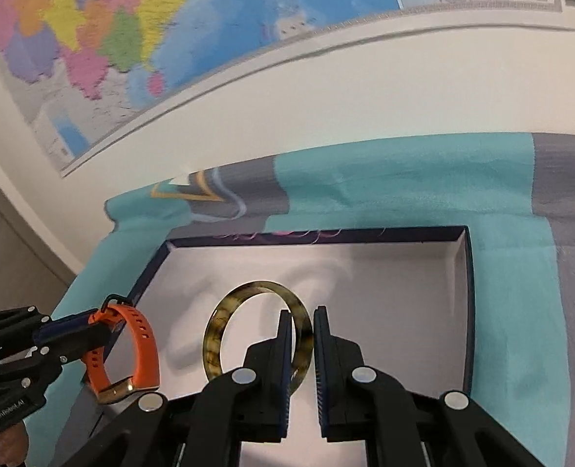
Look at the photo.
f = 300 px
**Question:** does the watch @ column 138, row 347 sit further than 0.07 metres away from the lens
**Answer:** yes

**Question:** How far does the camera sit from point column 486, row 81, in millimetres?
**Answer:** 177 millimetres

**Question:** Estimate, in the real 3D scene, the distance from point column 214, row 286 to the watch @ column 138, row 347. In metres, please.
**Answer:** 0.132 metres

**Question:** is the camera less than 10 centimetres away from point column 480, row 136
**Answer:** no

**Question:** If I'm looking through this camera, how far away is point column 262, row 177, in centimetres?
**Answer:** 32.5 centimetres

